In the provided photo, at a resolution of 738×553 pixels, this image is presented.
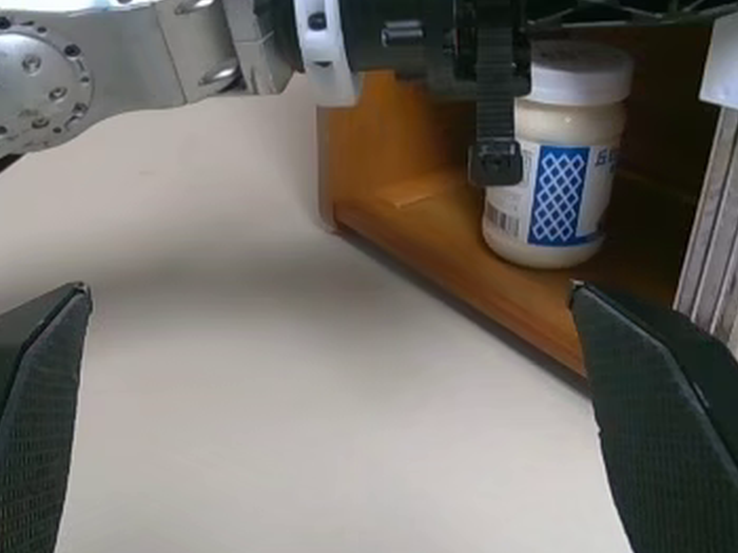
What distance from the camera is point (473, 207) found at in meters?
0.440

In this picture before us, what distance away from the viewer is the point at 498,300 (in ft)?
1.210

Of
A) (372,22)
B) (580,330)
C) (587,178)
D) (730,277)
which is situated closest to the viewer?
(580,330)

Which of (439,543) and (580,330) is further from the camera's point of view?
(439,543)

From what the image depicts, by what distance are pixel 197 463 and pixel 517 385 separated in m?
0.136

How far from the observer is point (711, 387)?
0.275 ft

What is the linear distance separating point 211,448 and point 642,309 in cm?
24.4

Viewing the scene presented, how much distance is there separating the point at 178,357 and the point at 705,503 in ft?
1.006

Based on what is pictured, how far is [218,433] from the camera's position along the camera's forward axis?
32.4 cm

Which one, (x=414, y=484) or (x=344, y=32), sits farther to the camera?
(x=414, y=484)

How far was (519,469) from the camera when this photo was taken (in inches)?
12.46

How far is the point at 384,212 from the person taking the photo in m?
0.423

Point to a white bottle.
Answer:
[559, 169]

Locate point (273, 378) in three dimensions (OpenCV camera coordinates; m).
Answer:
(-0.041, 0.044, 0.354)

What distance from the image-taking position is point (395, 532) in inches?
11.45

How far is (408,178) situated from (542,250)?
0.095 metres

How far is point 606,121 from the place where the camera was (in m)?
0.365

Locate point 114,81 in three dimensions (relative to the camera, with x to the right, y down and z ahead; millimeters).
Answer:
(-73, -57, 232)
